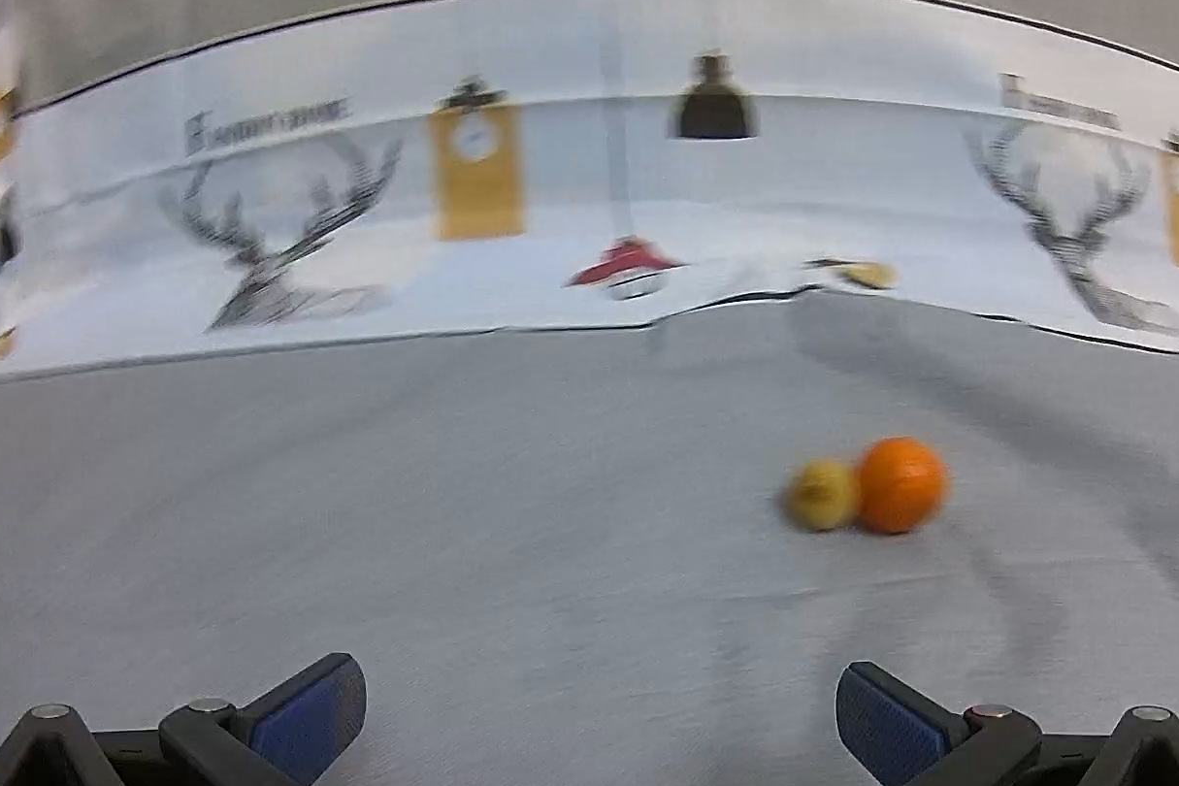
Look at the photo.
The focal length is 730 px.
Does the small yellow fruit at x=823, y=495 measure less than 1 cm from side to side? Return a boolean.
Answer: false
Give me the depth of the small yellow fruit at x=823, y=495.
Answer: Estimated at 25.8 cm.
